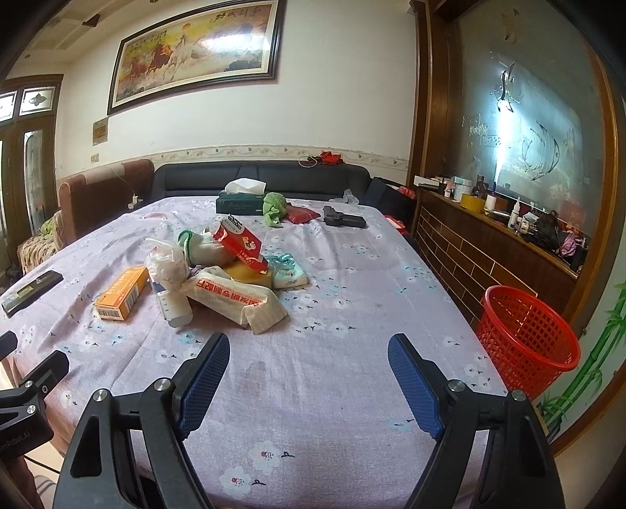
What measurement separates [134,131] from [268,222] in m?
2.329

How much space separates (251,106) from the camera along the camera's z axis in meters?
1.598

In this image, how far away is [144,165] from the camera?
165.8cm

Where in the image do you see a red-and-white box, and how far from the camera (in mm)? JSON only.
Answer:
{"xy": [238, 242], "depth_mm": 293}

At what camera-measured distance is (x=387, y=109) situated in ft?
5.080

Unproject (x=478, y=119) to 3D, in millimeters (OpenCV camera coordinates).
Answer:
(876, -780, 821)

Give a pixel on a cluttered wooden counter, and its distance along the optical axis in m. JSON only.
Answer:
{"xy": [497, 235], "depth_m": 0.603}

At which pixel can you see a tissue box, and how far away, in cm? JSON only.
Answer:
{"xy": [240, 203], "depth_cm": 65.3}

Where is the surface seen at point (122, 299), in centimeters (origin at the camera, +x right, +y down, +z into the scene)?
(-23.9, 3.7, 23.9)

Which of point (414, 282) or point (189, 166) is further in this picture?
point (189, 166)

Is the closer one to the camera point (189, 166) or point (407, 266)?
point (407, 266)

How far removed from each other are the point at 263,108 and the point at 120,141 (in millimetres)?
1611

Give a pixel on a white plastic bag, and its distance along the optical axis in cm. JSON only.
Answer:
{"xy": [166, 260], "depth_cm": 21.0}

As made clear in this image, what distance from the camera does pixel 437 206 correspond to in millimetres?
1034

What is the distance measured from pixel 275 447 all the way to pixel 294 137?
1.984 m

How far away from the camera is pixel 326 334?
0.272 meters

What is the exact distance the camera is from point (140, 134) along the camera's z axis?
1656 mm

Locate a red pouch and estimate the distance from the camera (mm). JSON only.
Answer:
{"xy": [301, 215], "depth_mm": 650}

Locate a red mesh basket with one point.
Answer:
[526,336]

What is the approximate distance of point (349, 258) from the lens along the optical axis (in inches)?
18.14

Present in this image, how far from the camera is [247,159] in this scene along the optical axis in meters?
1.810

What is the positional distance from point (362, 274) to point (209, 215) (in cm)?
48.4

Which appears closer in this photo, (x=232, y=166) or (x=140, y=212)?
(x=140, y=212)
